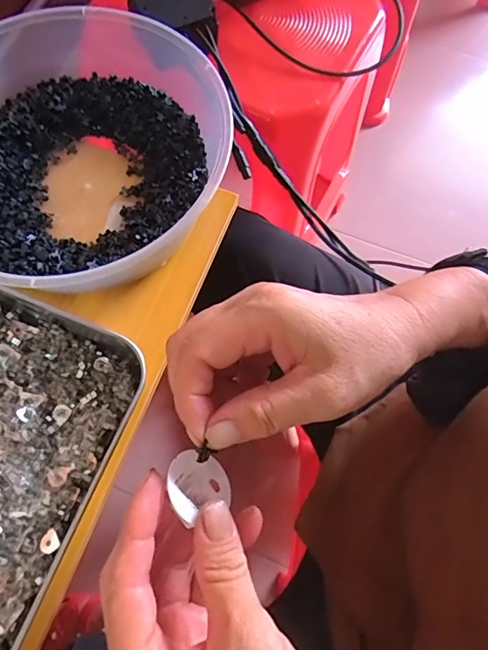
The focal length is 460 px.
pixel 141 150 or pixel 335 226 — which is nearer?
pixel 141 150

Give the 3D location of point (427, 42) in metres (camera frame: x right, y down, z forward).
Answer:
(0.478, -0.741, 1.176)

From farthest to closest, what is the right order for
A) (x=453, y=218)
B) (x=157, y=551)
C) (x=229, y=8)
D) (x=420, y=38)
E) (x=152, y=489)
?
1. (x=453, y=218)
2. (x=420, y=38)
3. (x=229, y=8)
4. (x=157, y=551)
5. (x=152, y=489)

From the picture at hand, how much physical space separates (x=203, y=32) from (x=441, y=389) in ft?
1.34

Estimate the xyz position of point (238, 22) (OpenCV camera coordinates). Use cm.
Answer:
(-0.6, -34.1, 48.9)

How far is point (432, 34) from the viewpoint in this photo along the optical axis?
1173 mm

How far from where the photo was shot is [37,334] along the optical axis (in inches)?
13.08

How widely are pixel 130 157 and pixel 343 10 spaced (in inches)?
14.51

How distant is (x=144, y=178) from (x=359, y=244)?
0.66 meters

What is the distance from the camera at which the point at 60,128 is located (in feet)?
1.27

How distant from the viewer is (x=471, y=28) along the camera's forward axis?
3.825 feet

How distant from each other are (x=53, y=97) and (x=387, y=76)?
875 mm

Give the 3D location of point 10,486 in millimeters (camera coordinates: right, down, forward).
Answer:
(-156, 105, 310)

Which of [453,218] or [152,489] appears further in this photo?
[453,218]

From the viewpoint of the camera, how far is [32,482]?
0.31m

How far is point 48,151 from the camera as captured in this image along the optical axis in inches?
15.18

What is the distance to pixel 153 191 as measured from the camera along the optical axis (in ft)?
1.22

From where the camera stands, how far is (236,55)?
48.7 cm

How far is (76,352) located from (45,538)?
0.12 metres

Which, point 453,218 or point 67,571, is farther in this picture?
point 453,218

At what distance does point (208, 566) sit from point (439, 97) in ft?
4.86

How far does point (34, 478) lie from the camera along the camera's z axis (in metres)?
0.31

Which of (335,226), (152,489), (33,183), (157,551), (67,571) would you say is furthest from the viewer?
(335,226)
